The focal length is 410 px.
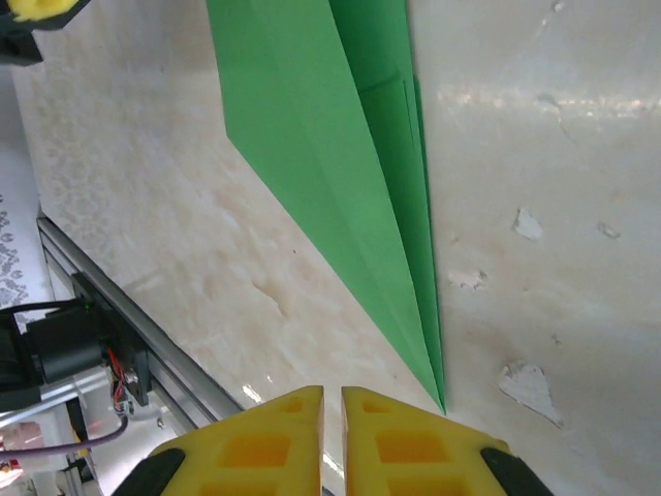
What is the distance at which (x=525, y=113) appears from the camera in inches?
3.53

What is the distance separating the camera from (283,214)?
0.162 m

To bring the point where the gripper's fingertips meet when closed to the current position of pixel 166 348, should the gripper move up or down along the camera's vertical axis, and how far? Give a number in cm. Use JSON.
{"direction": "down", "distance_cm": 3.8}

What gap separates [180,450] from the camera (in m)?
0.064

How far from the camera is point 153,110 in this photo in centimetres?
22.7

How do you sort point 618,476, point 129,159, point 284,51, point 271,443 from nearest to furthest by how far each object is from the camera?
point 271,443, point 618,476, point 284,51, point 129,159

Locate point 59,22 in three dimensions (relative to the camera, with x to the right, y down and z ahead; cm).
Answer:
(-9.9, -8.4, 14.6)

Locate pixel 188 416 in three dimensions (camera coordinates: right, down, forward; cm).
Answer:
(-10.7, 12.4, 30.5)

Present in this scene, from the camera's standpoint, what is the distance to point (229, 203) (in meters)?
0.190

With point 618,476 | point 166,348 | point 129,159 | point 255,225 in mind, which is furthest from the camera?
point 166,348

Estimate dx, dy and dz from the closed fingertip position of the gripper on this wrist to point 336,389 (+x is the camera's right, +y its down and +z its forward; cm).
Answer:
(0.2, 2.0, 7.1)

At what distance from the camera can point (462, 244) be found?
0.109 metres

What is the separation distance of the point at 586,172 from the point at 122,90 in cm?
26.6

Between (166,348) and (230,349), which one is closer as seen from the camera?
(230,349)

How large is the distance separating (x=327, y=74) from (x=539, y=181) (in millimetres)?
72

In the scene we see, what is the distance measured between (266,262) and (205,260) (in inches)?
2.38

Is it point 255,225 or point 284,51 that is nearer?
point 284,51

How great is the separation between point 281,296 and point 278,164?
0.185 ft

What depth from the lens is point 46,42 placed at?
13.92 inches

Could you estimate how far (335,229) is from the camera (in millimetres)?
143

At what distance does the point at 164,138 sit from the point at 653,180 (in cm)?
21.9

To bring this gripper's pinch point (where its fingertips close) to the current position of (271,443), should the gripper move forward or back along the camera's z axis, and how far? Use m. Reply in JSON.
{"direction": "back", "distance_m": 0.022}

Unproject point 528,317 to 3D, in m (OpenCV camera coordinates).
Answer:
(0.049, 0.016, 0.100)

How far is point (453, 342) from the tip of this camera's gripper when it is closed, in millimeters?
44

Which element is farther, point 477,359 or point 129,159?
point 129,159

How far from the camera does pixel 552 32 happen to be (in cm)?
8.2

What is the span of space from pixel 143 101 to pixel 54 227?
40.6cm
